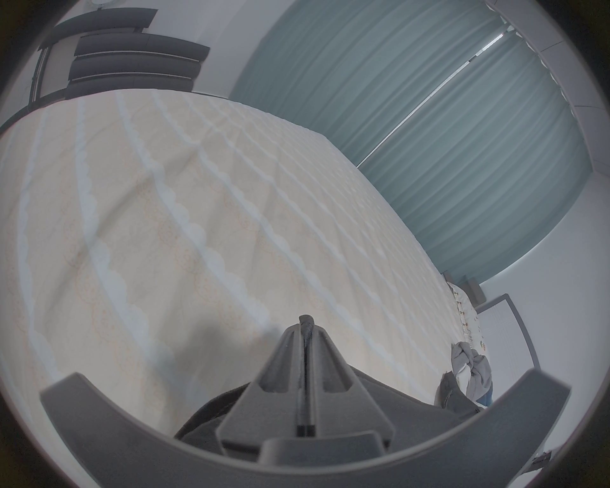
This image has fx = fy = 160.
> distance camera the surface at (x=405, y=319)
29.1 centimeters
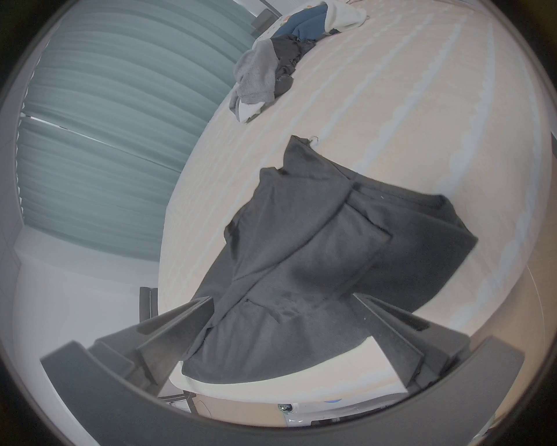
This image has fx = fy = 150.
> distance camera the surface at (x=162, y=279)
72.2 centimeters
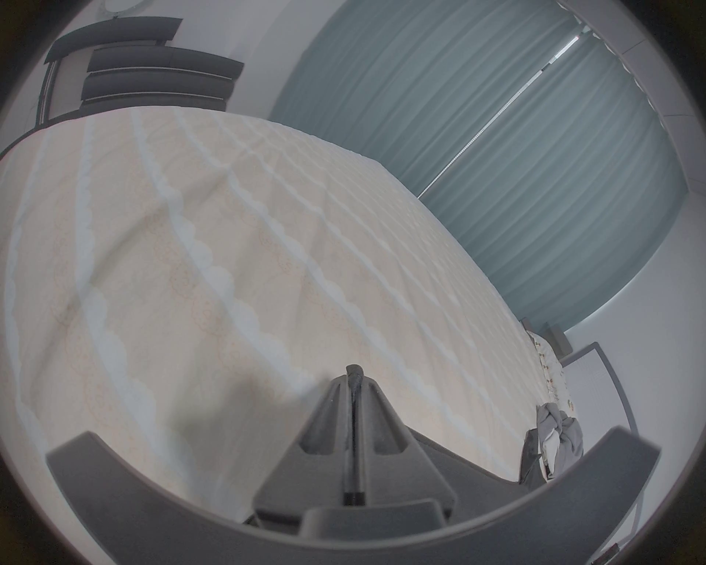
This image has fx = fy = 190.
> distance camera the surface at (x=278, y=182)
23.1 centimeters
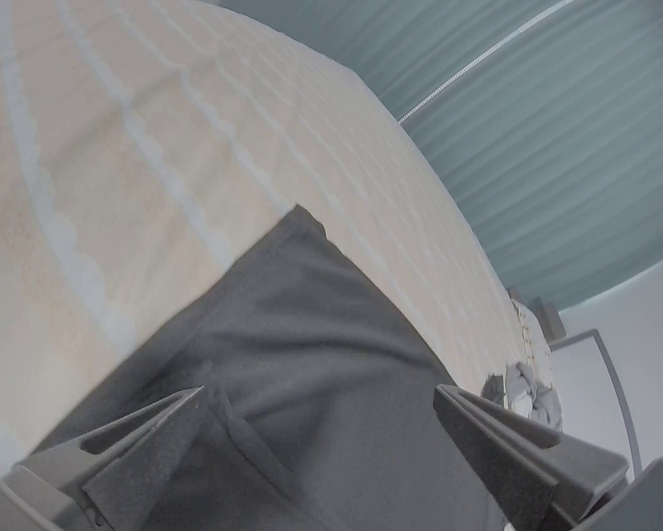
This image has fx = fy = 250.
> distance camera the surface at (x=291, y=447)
10.8 centimeters
